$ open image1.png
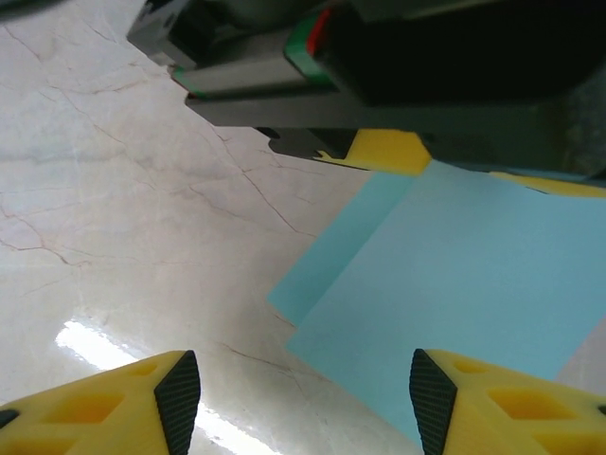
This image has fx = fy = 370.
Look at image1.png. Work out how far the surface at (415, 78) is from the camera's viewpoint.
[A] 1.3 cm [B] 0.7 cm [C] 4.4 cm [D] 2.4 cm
[C]
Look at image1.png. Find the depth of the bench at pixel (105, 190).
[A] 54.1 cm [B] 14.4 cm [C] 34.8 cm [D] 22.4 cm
[B]
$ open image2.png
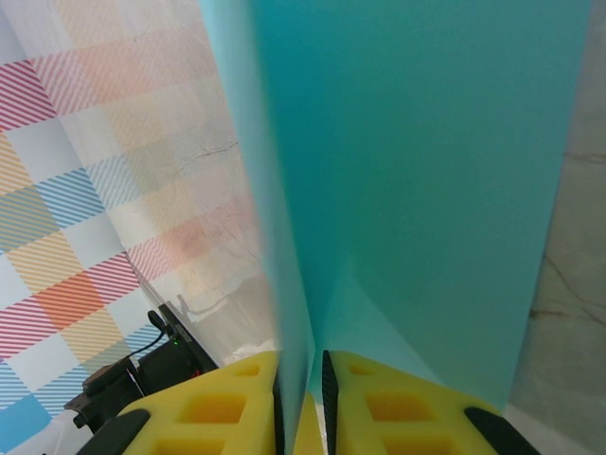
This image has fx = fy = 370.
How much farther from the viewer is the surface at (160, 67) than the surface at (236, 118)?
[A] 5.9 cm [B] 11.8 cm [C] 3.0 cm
[C]
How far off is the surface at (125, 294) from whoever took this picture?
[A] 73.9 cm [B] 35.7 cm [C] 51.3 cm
[A]
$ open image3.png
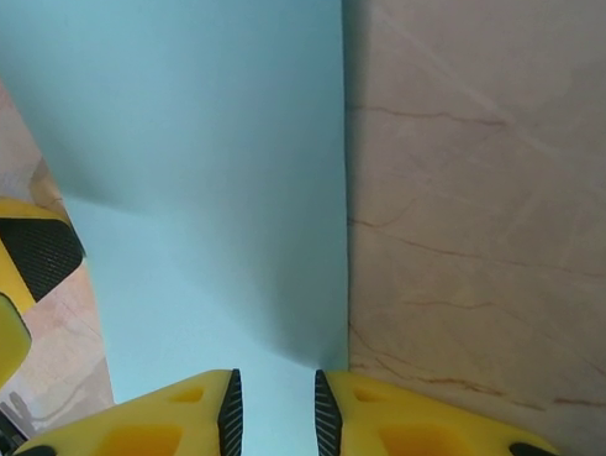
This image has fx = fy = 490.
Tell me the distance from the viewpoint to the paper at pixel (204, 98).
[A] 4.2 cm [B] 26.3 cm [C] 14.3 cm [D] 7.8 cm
[D]
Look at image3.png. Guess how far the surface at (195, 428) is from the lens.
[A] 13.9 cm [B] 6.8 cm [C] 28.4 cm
[B]
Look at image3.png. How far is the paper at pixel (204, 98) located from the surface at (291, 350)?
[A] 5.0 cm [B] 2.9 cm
[A]
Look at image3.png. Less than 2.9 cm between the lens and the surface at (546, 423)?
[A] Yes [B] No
[B]
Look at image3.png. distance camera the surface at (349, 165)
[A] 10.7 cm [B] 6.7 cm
[B]
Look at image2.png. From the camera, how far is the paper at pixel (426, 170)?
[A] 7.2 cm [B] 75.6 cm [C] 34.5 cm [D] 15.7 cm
[A]
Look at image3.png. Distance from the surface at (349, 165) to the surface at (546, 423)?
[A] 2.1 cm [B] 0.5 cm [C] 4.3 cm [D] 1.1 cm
[C]
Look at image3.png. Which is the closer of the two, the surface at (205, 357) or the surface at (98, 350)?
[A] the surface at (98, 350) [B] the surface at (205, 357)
[B]
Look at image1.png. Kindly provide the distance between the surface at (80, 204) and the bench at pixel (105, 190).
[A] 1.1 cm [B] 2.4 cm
[A]
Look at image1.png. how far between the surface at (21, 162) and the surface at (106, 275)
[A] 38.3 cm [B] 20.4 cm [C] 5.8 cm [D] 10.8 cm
[C]
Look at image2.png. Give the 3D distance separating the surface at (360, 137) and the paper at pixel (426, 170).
1.8 cm
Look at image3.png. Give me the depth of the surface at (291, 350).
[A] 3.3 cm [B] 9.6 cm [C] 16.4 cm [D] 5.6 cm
[B]
